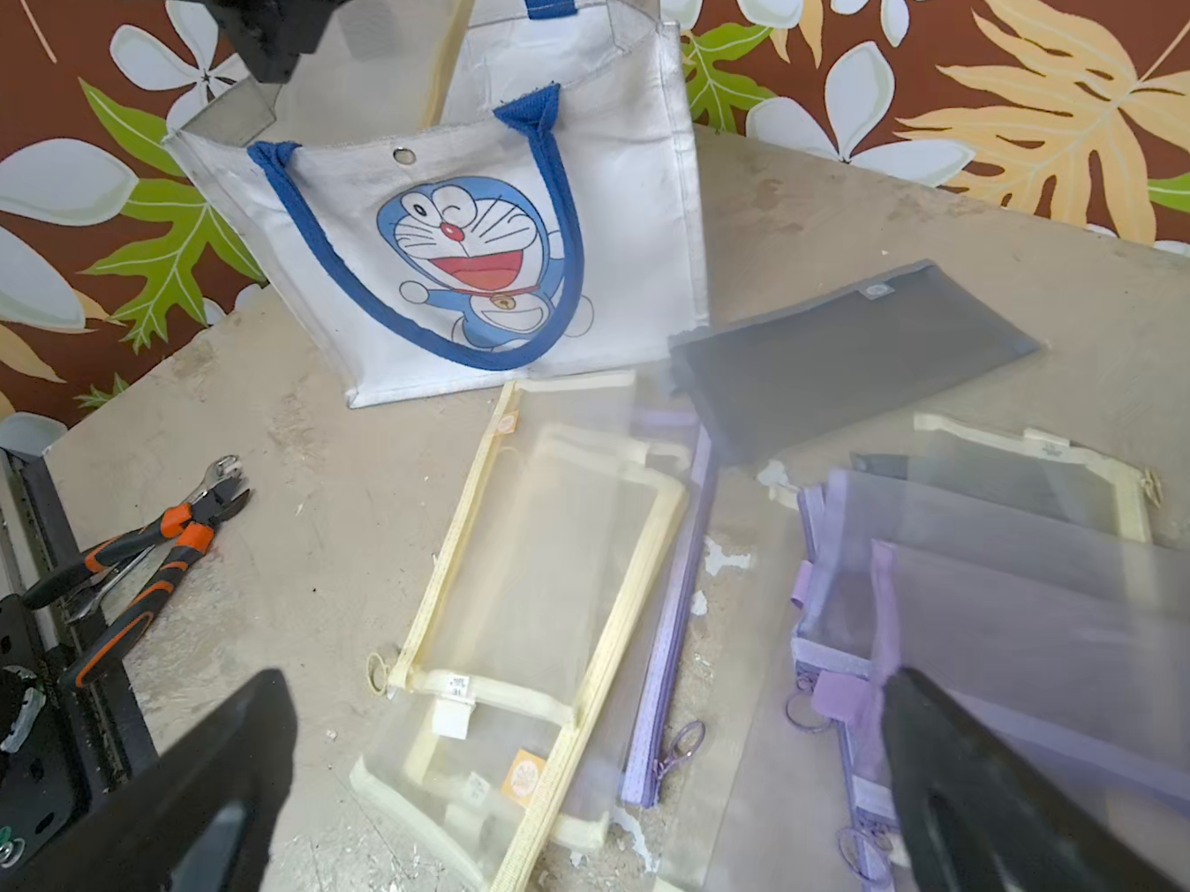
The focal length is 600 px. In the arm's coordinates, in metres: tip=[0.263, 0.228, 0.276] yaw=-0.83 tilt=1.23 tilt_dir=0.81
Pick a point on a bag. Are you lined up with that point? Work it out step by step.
Bag: pixel (567, 113)
Going straight down, the gripper lands at: (695, 885)
Error right in the picture ≈ -0.020 m
Error up in the picture ≈ 0.279 m
Picture right, in the arm's axes = (cos(yaw), sin(yaw)) = (cos(-0.83), sin(-0.83)) = (0.675, -0.738)
Picture up, in the arm's axes = (-sin(yaw), cos(yaw)) = (0.738, 0.675)
Move = error right · picture right + error up · picture up = -0.020 · (0.675, -0.738) + 0.279 · (0.738, 0.675) = (0.192, 0.203) m
New position = tip + move = (0.263, 0.228) + (0.192, 0.203) = (0.455, 0.431) m
Length of the move = √(0.192² + 0.203²) = 0.279 m
Lined up (within 0.02 m)? 0.279 ≥ 0.02, so no
